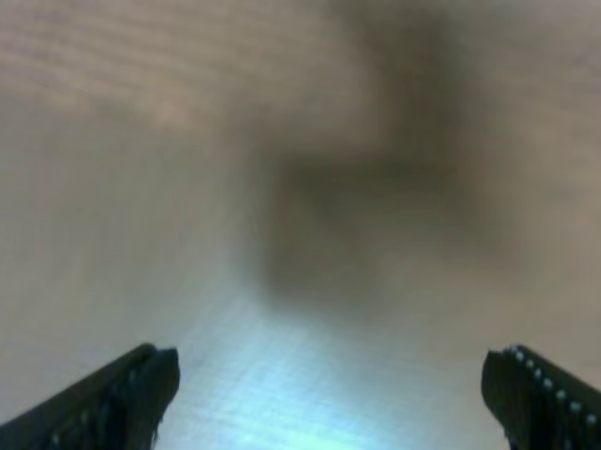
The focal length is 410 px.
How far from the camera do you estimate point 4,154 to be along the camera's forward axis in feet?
0.696

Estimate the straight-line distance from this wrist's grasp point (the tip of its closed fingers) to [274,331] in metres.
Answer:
0.101

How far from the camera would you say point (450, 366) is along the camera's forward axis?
18.6cm

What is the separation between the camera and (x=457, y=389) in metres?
0.184

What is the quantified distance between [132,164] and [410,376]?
0.169 metres

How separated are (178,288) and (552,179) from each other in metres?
0.190

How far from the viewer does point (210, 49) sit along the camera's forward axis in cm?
21.1

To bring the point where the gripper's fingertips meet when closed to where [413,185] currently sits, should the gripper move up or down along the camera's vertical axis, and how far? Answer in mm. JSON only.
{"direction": "up", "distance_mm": 53}

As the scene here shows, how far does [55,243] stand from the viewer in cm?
20.5

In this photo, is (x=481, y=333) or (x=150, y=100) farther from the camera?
(x=150, y=100)

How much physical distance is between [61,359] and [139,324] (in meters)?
0.040

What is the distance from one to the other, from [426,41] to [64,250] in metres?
0.207

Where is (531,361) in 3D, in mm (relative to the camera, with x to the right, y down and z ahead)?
(47, 28, 78)

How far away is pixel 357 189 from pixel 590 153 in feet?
0.390

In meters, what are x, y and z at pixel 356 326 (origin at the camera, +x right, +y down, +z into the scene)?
(0.027, 0.048, 0.191)

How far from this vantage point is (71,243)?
0.205 meters

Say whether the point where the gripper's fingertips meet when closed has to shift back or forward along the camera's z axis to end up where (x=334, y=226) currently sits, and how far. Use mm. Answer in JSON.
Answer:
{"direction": "forward", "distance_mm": 102}

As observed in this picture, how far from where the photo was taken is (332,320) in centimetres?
19.2

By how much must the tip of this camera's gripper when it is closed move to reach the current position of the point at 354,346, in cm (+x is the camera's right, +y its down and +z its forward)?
(1.9, 2.4, 9.5)

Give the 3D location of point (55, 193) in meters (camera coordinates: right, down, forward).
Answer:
(-0.119, -0.016, 0.208)

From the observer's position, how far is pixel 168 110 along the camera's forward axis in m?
0.209

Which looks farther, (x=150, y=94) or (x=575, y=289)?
(x=150, y=94)

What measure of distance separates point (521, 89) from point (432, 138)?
0.053 m

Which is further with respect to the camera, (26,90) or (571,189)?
(26,90)

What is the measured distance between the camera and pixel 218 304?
19.6 centimetres
